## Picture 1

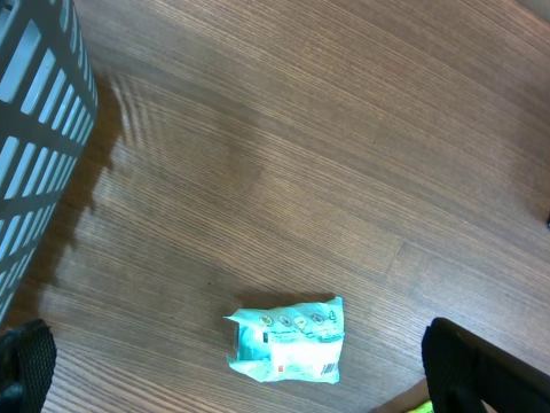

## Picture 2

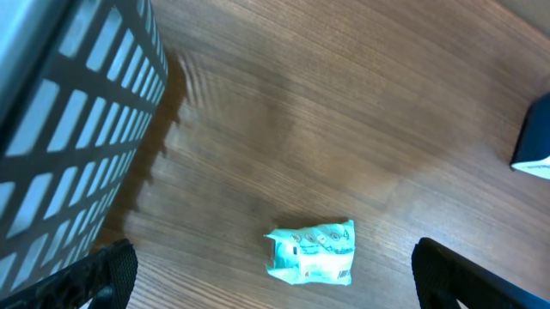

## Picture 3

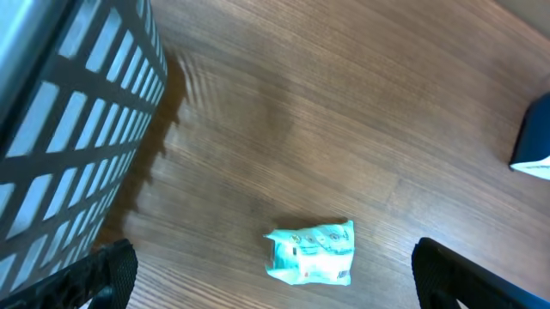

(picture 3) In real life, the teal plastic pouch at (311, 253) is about 0.098 metres long.
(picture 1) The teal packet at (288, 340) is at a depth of 0.315 metres.
